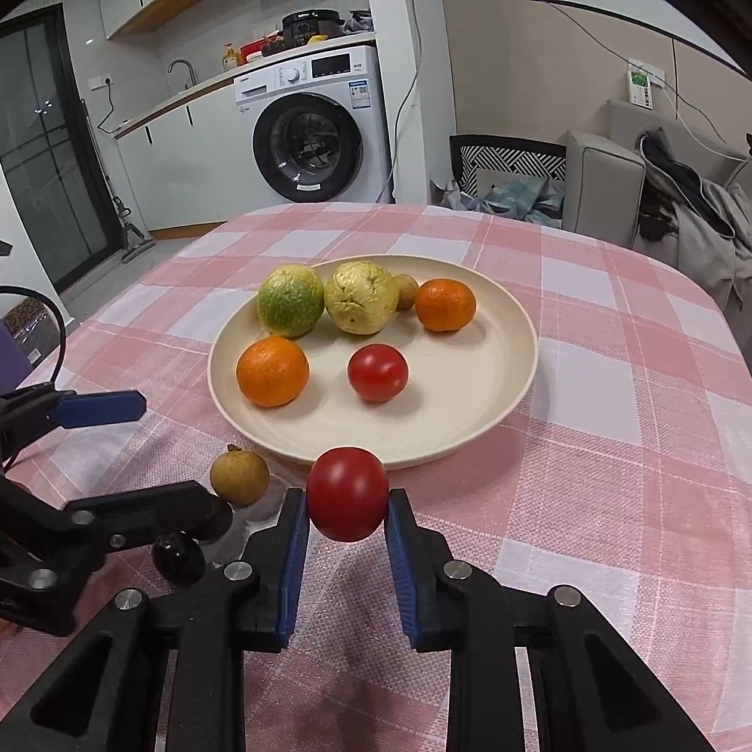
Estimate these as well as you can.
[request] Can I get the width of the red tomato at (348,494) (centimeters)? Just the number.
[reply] 2.6
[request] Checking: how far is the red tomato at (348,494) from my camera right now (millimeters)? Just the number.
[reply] 108
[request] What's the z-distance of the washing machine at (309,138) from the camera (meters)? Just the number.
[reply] 1.255
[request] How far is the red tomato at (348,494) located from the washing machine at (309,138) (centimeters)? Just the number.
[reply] 167.7
